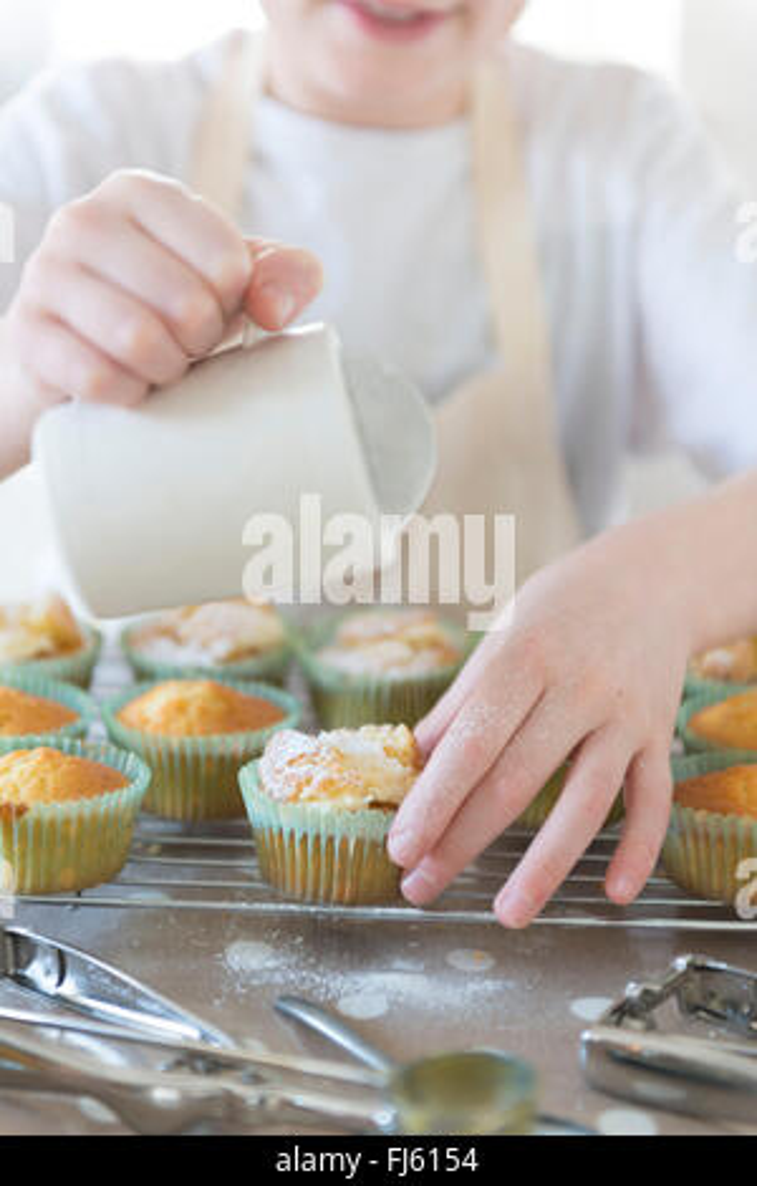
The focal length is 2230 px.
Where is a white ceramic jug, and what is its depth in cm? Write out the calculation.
Position in the image: (228, 468)
Endpoints: (56, 528), (420, 397)
Size in pixels = sqrt((420 - 56)**2 + (528 - 397)**2) = 387 px
Physical size ~ 10.7 cm
Distance from the camera = focal length * physical size / size in pixels = 2230 * 10.7 / 387 = 61.7 cm
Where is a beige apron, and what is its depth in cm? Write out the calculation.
Position in the image: (498, 397)
Endpoints: (240, 34), (579, 538)
Size in pixels = sqrt((579 - 240)**2 + (538 - 34)**2) = 607 px
Physical size ~ 27.8 cm
Distance from the camera = focal length * physical size / size in pixels = 2230 * 27.8 / 607 = 102.1 cm
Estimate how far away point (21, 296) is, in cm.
64.9
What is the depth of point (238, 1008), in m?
0.643
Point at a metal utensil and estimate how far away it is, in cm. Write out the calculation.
Position in the image: (435, 1083)
Endpoints: (276, 1008), (533, 1121)
Size in pixels = sqrt((533 - 276)**2 + (1121 - 1008)**2) = 281 px
Physical size ~ 7.0 cm
Distance from the camera = focal length * physical size / size in pixels = 2230 * 7.0 / 281 = 55.6 cm
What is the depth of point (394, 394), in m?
0.645
